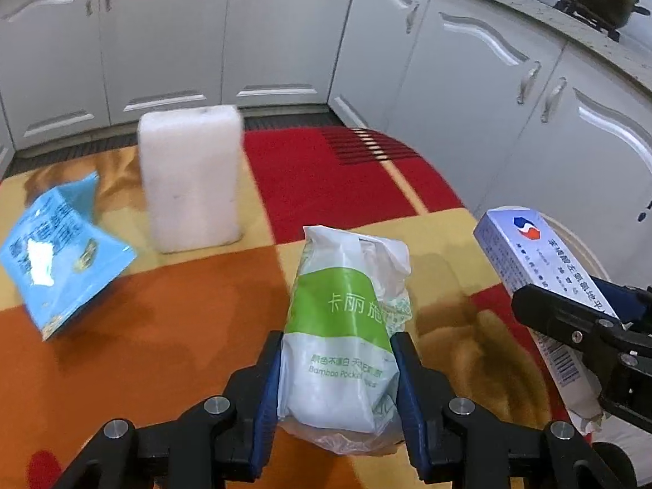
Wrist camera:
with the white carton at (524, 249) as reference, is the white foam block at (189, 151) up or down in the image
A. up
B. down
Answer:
A
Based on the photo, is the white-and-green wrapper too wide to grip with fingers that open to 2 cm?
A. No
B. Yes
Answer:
B
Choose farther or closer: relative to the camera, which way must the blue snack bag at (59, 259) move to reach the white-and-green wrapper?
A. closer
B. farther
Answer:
A
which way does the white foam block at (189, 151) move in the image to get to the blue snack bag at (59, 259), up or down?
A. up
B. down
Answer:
B
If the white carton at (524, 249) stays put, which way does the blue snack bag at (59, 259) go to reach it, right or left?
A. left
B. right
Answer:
B
